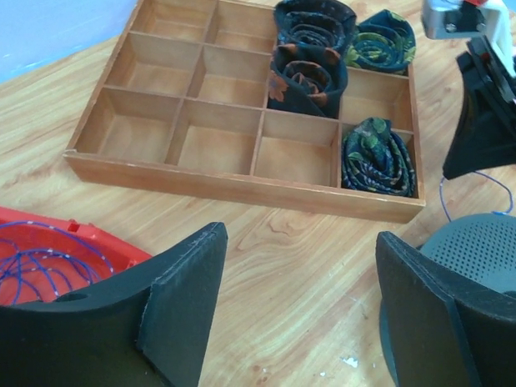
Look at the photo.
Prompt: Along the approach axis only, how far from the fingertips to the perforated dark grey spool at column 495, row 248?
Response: Approximately 87 millimetres

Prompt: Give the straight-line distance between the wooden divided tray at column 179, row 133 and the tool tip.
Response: Approximately 273 millimetres

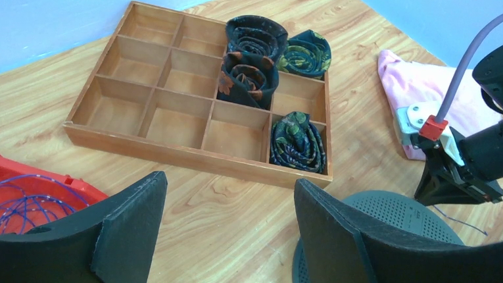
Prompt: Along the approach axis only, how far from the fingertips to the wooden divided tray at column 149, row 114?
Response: Approximately 205 millimetres

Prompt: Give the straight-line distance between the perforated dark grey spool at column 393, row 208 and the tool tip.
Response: Approximately 278 millimetres

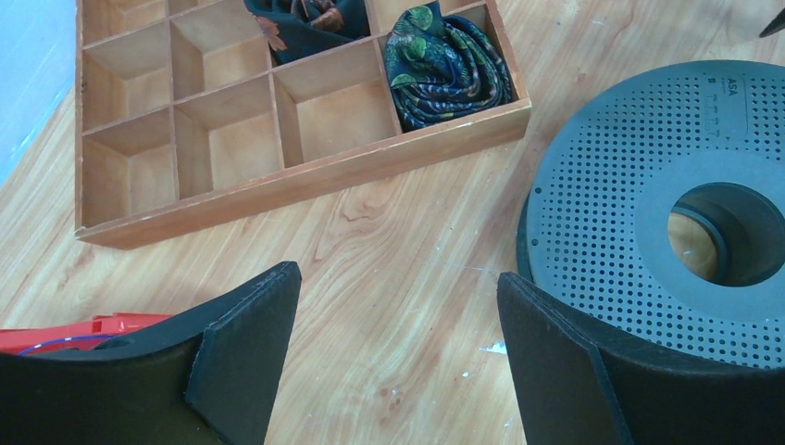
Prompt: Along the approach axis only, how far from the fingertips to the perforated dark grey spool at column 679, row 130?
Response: Approximately 102 millimetres

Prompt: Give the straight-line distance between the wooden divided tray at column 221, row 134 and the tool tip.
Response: Approximately 272 millimetres

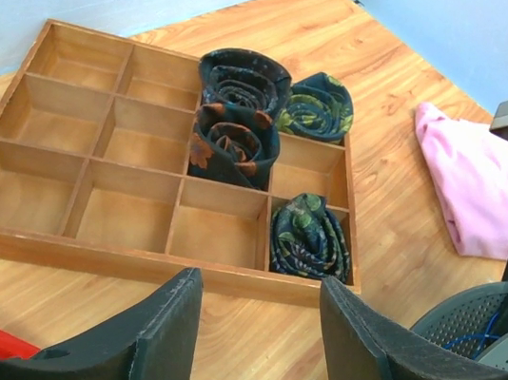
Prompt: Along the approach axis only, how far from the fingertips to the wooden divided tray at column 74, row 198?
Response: Approximately 155 millimetres

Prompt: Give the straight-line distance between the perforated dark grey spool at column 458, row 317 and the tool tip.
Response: Approximately 192 millimetres

